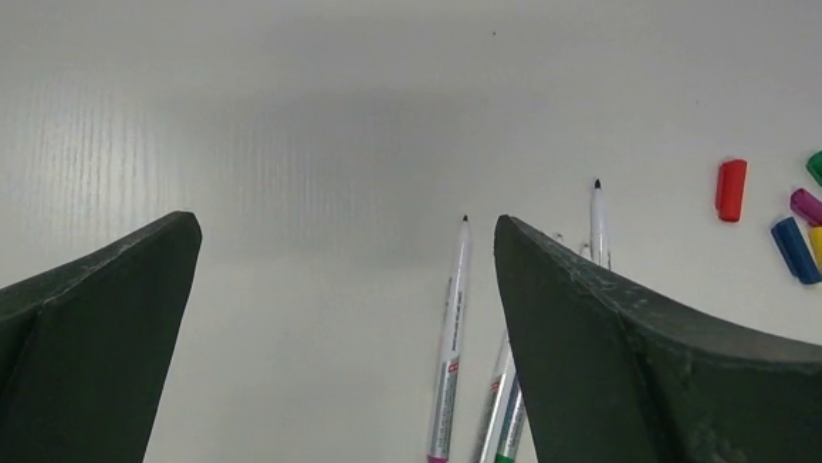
I want to add a text label beside the magenta cap @ x=804, y=203 on its side away from the gripper. Should it go to the right or left of the magenta cap @ x=804, y=203? right
If x runs from the photo's left edge rightward, is the magenta-ended pen @ x=457, y=293's x minus the magenta cap @ x=804, y=203's x negative? yes
Viewing the camera frame correctly, on which side of the gripper is the magenta-ended pen @ x=457, y=293, left or right? right
If you scatter-plot the objects' pixel coordinates on matplotlib's default y-up axes without inverting them, which of the magenta cap @ x=804, y=203 or the magenta-ended pen @ x=457, y=293 is plotted higher? the magenta-ended pen
